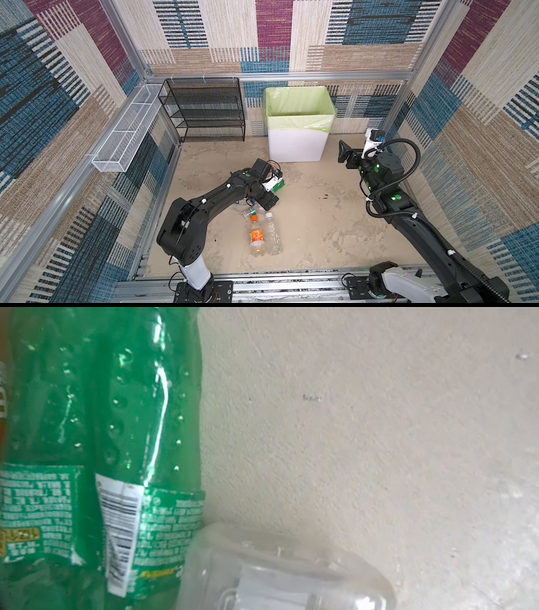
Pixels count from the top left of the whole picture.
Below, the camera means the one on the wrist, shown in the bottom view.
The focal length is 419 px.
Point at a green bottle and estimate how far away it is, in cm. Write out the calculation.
Position in the image: (99, 418)
Endpoints: (1, 457), (200, 475)
Span in pixels = sqrt((200 - 1)^2 + (475 - 457)^2) = 200 px
Actual span ≈ 6.1 cm
Distance from the camera = focal length * actual span / span in pixels = 419 * 6.1 / 200 = 12.8 cm
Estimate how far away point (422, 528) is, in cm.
16.1
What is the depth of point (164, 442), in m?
0.120
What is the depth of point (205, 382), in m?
0.161
